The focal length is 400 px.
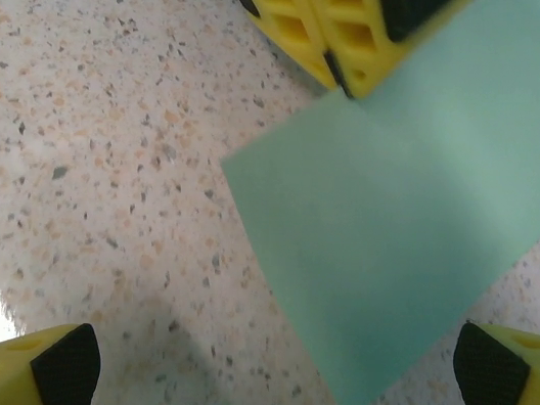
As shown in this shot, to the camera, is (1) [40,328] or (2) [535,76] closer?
(1) [40,328]

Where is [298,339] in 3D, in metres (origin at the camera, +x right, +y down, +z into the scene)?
(0.010, 0.047, 0.139)

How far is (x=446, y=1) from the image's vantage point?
0.277 feet

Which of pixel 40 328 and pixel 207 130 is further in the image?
pixel 207 130

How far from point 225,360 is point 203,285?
0.083 feet

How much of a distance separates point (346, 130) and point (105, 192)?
9.1cm

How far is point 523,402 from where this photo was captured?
0.231ft

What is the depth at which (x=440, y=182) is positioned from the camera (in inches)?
6.29

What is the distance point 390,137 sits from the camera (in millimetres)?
159

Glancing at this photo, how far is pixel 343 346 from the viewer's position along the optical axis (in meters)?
0.142

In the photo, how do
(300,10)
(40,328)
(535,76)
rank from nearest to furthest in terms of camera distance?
(300,10), (40,328), (535,76)

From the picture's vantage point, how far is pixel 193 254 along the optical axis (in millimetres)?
135

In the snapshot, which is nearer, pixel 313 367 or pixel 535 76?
pixel 313 367

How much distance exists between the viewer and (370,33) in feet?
0.308

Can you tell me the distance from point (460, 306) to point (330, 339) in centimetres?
5.6

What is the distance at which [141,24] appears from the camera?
0.474 ft

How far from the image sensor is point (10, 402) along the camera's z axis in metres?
0.066

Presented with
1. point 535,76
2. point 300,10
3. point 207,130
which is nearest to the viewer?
point 300,10

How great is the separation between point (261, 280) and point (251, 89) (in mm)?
71

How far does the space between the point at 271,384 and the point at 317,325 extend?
0.081 ft

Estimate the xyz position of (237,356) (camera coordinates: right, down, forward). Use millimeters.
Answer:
(-11, 51, 133)

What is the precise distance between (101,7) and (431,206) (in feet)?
0.472

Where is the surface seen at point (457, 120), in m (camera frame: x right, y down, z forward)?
(0.079, -0.035, 0.168)
